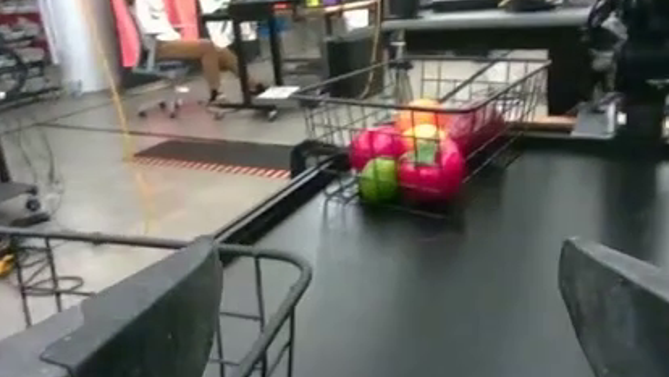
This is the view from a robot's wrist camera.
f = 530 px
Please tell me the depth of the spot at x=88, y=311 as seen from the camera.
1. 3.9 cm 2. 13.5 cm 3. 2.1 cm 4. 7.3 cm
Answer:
4. 7.3 cm
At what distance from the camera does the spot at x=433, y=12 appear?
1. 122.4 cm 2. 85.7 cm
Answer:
1. 122.4 cm
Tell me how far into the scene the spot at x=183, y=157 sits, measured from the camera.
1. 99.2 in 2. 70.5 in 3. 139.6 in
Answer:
3. 139.6 in
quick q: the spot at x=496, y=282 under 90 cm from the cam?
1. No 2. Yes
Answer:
2. Yes
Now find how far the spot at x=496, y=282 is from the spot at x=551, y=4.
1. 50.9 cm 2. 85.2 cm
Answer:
2. 85.2 cm
